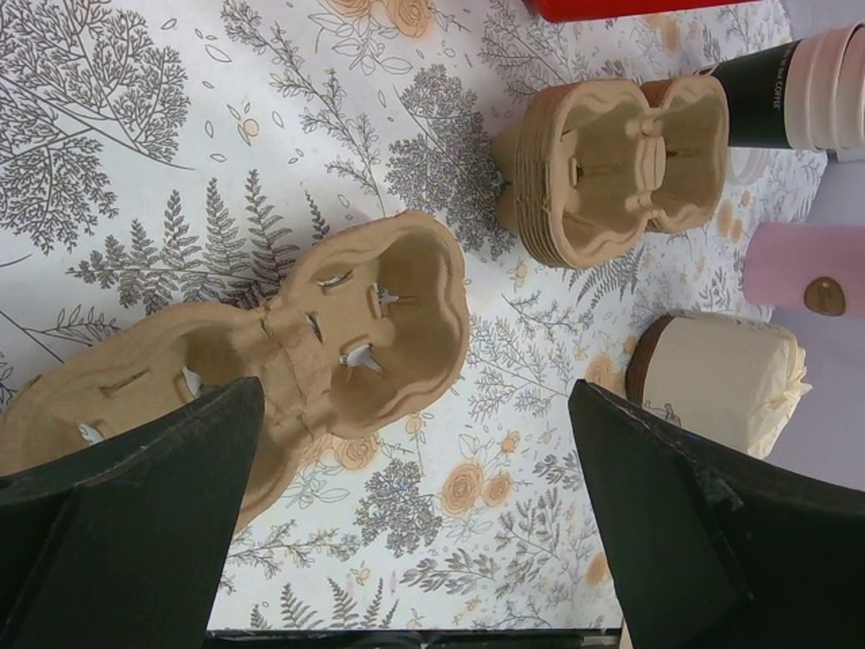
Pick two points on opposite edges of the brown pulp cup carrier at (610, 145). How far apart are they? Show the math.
Actual size ≈ 10.3 cm
Edges: (608, 79), (615, 256)
Size in pixels = √((615 - 608)² + (256 - 79)²) = 177 px
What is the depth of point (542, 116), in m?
0.283
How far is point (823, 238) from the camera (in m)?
0.591
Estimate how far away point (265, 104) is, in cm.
24.6
